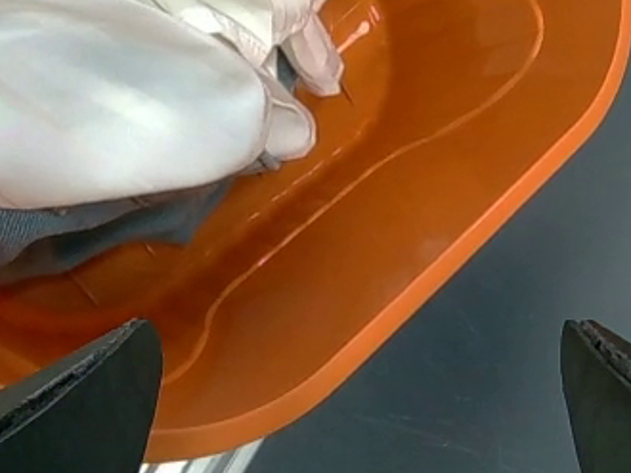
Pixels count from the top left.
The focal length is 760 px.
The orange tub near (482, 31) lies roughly 9.2 in from the fingertips.
